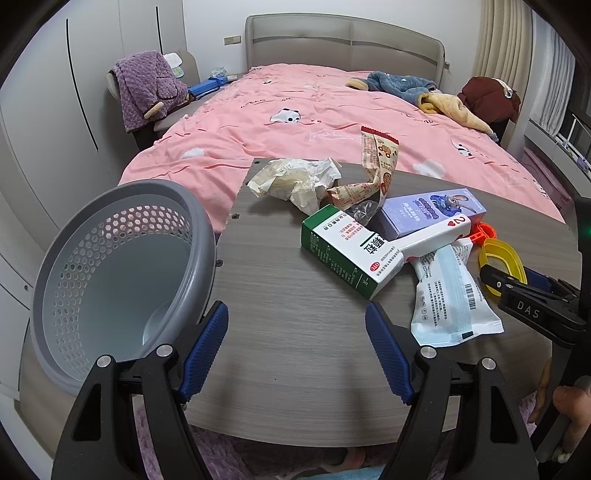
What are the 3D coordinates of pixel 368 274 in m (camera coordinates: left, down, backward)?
(-0.050, 0.015, -0.152)

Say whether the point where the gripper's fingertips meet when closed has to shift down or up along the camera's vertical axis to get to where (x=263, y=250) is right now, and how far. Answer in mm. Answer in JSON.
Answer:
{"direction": "up", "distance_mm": 37}

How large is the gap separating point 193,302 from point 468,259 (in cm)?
26.7

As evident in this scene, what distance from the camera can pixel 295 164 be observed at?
0.219 metres

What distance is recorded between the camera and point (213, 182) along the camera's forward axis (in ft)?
1.366

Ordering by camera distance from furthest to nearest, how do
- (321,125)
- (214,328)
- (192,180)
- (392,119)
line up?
(392,119)
(321,125)
(192,180)
(214,328)

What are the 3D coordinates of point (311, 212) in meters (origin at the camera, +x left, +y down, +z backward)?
(-0.014, -0.038, -0.214)

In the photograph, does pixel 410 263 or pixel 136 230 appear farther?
pixel 136 230

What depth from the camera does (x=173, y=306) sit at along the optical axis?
0.141 m

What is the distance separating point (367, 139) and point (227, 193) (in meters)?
0.282

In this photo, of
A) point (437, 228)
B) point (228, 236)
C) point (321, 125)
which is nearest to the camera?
point (437, 228)

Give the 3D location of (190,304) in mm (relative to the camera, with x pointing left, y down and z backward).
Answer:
(77, 38, -149)

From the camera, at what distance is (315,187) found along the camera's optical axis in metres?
0.208

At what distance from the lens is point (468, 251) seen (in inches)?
6.49

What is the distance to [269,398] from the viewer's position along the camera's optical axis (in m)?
0.128

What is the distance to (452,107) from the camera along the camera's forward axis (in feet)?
2.396

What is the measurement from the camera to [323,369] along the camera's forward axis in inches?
5.55

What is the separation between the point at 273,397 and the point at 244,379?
0.024 m

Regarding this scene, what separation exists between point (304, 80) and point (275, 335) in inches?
53.66

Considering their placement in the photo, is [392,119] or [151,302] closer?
[151,302]

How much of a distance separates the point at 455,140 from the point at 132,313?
100.9cm

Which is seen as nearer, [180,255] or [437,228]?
[437,228]

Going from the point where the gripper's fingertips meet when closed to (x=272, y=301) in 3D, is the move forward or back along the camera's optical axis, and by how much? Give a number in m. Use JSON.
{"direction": "forward", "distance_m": 0.042}

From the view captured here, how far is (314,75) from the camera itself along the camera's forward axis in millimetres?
1179

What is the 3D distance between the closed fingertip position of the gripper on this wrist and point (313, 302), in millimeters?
44

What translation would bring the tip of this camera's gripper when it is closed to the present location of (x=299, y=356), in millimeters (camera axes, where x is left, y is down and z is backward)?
(-2, 38, -16)

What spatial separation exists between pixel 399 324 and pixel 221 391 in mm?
141
